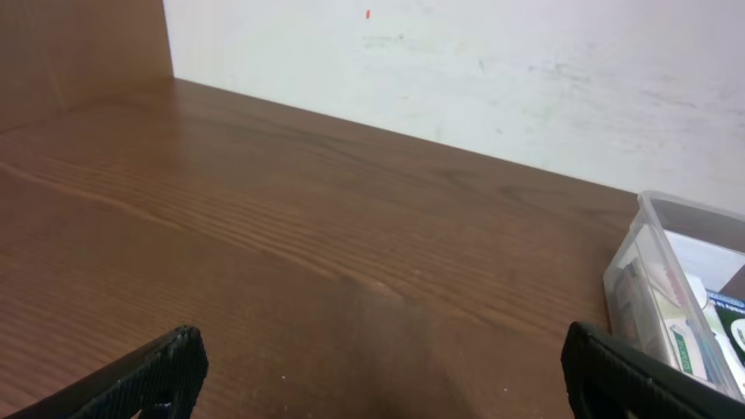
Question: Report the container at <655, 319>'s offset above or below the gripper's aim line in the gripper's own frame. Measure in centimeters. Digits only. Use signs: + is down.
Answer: 12.0

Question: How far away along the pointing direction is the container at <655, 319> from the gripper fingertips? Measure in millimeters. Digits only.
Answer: 140

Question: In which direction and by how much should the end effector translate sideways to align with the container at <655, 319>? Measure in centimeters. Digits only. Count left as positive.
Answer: -20.5

